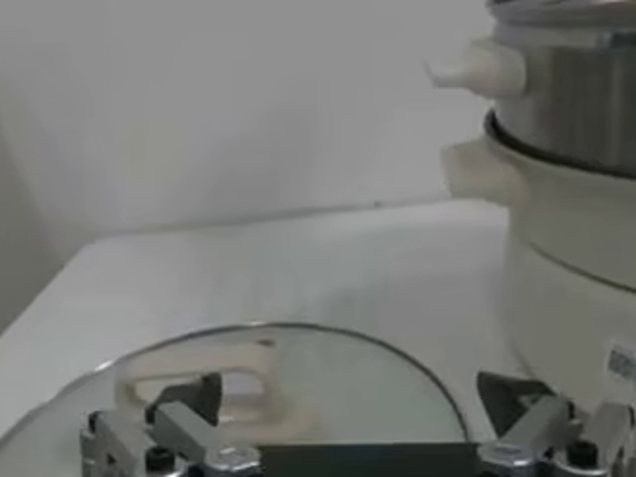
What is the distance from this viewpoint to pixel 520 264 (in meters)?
0.376

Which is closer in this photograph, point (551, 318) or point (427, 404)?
point (551, 318)

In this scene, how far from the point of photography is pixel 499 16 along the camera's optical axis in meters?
0.343

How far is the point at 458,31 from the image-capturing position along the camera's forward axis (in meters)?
0.635

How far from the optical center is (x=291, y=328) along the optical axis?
478 millimetres

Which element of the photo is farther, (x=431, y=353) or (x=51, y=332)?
(x=51, y=332)

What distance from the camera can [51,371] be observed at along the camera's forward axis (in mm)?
475

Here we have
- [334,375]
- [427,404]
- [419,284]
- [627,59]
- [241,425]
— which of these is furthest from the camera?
[419,284]

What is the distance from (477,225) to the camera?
2.026 feet

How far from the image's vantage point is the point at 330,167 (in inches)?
27.32

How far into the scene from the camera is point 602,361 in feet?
1.061

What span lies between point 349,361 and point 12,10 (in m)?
0.507

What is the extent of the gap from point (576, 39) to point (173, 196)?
0.515 meters

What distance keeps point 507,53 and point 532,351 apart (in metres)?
0.175

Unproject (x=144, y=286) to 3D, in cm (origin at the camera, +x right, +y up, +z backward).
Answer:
(-16.1, -4.4, -59.3)

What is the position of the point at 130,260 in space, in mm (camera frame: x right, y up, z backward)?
(-191, -23, -652)

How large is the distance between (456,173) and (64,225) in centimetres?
51.1

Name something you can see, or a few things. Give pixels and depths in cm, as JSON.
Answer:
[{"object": "small sticker", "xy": [627, 363], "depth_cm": 31.1}]
